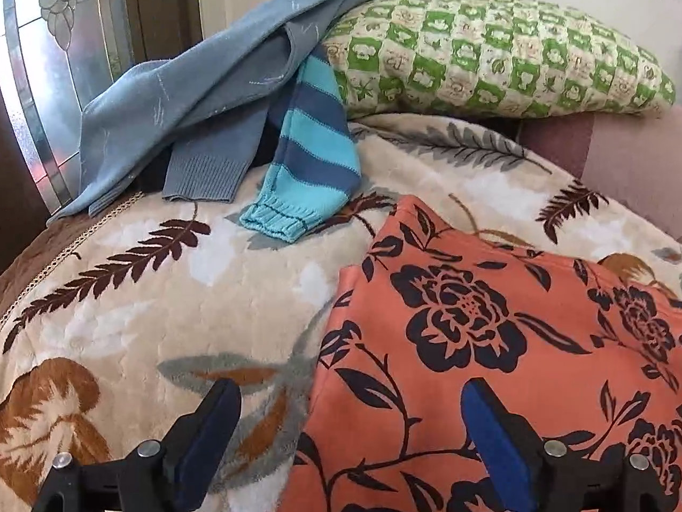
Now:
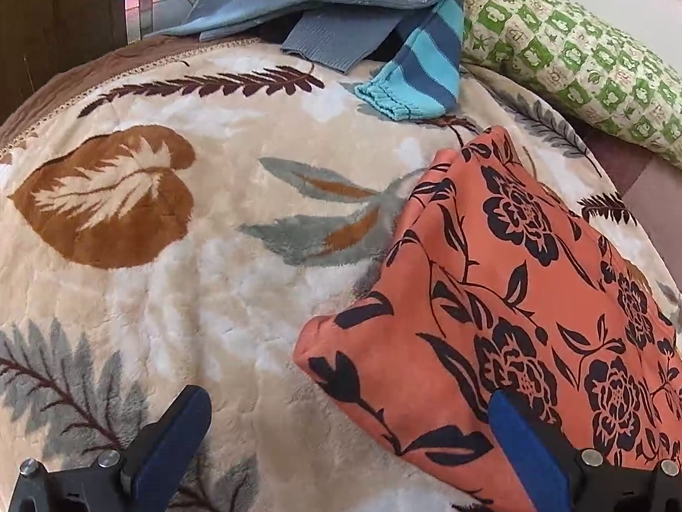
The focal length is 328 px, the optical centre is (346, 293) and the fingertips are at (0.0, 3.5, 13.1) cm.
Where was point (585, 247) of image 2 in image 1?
[562, 289]
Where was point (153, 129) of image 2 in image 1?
[58, 365]
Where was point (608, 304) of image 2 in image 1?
[610, 360]
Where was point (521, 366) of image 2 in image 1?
out of view
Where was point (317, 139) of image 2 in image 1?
[209, 315]
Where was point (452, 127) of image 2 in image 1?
[360, 216]
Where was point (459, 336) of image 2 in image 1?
out of view
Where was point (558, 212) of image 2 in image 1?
[513, 267]
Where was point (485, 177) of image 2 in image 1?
[398, 289]
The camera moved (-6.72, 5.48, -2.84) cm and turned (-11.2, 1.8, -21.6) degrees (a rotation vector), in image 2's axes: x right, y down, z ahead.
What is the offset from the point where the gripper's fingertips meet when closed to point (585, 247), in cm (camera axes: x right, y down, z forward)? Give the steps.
In image 1: (562, 289)
Lens distortion: too large to triangulate
Depth by eye ~ 22.3 cm
Right of the camera ~ 20.3 cm
Down from the camera ~ -3.9 cm
Offset = (right, down, depth) - fingertips = (20.3, -3.9, 22.3) - (0.0, 3.5, 13.1) = (20.3, -7.4, 9.2) cm
If I closed now, would that point be between the fingertips? no
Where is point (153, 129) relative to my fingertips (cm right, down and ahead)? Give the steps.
In image 1: (58, 365)
Lens distortion: too large to triangulate
Depth by eye ~ 17.8 cm
Right of the camera ~ -13.5 cm
Down from the camera ~ -11.4 cm
Offset = (right, down, depth) - fingertips = (-13.5, -11.4, 17.8) - (0.0, 3.5, 13.1) = (-13.5, -14.9, 4.7) cm
If I closed now, would that point be between the fingertips? no
